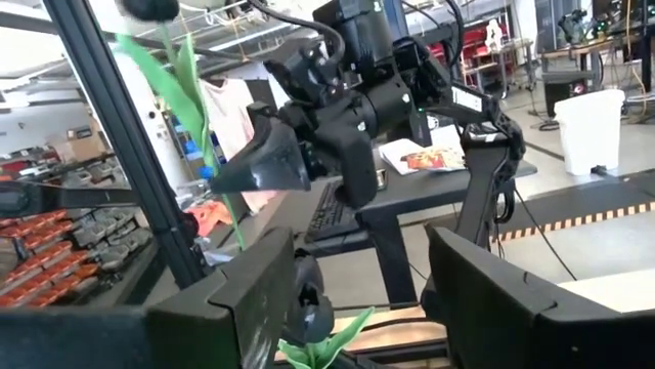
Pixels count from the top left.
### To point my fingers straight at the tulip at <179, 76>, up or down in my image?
up

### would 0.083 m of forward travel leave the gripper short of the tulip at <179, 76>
yep

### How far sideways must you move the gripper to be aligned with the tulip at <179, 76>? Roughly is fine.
left 0.11 m

